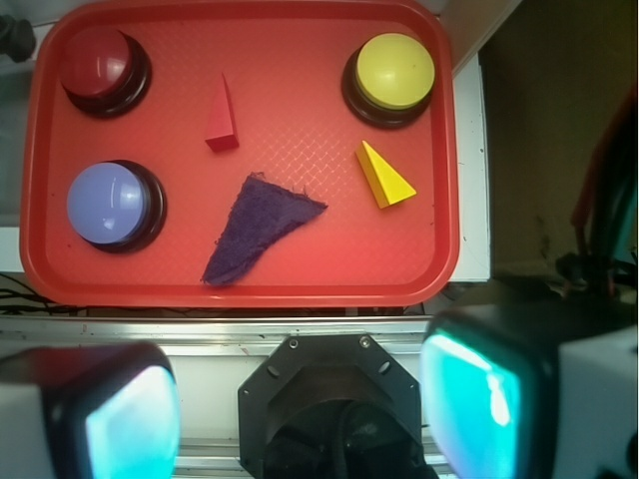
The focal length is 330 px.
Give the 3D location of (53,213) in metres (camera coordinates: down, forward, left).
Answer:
(-0.029, 0.288, 0.230)

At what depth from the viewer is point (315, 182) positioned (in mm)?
297

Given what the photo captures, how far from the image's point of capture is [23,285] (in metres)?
0.28

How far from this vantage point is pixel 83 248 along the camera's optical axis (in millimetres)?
287

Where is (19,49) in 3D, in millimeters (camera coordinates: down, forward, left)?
(-194, 287, 282)

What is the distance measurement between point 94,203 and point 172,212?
6.2cm

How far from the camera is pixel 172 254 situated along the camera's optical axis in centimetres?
28.9

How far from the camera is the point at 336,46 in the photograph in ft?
1.01

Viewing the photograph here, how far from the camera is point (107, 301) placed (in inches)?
10.83

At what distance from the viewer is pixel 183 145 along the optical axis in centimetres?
29.8

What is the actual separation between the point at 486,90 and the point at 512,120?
4.0 centimetres

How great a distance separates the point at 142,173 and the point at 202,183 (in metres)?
0.05

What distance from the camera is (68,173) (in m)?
0.29

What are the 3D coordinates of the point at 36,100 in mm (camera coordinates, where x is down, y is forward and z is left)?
(-133, 280, 247)

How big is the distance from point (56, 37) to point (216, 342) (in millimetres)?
325

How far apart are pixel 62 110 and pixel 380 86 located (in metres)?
0.30

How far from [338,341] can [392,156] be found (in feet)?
0.56

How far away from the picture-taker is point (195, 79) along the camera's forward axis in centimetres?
30.2
